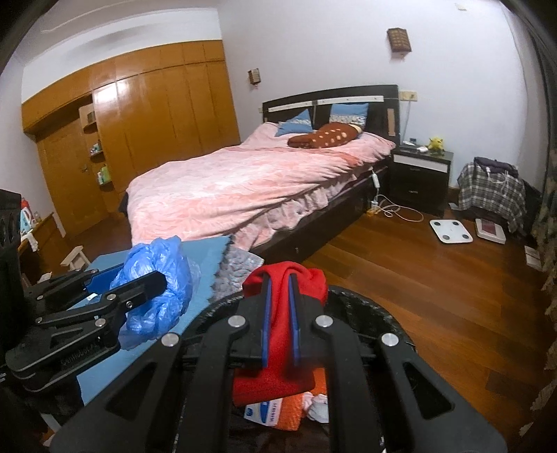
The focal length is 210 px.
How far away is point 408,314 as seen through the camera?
2.469 ft

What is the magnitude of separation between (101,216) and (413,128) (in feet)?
14.510

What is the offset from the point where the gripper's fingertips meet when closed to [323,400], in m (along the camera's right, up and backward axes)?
(0.069, -0.232, -0.120)

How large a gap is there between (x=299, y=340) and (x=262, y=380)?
0.032 meters

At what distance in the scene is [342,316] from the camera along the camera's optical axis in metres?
0.338

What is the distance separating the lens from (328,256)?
1210mm

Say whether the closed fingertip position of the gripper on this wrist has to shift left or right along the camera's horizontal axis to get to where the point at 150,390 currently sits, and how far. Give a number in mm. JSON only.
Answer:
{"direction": "left", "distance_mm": 40}

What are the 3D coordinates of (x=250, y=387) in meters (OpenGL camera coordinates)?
(-0.013, -0.072, -0.076)

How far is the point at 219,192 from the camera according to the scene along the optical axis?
2.963 feet

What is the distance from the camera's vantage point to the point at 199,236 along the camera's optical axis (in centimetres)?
76.8

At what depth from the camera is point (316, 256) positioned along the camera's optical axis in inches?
48.21

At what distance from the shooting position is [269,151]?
1.644 metres

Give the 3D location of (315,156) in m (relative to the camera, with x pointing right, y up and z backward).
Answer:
(0.218, 0.438, -1.239)

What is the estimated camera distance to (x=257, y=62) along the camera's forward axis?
2.401 m

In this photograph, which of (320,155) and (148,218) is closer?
(148,218)

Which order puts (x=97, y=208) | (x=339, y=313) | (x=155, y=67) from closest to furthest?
(x=339, y=313) → (x=155, y=67) → (x=97, y=208)

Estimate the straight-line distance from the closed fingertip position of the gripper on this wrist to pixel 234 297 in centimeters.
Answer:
25.1

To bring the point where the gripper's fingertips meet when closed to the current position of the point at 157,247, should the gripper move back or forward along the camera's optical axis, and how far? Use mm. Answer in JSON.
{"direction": "forward", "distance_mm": 27}

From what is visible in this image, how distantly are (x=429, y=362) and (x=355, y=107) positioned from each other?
78.85 inches

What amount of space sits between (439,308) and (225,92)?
12.899 feet

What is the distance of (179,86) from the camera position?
2.513m

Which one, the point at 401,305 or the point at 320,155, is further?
the point at 320,155

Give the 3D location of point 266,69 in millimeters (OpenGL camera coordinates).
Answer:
(-179, 2202, -2367)

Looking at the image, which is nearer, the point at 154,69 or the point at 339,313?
the point at 339,313

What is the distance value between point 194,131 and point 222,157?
1.743 m

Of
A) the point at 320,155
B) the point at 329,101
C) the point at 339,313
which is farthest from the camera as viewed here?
the point at 329,101

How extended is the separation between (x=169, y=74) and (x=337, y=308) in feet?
11.995
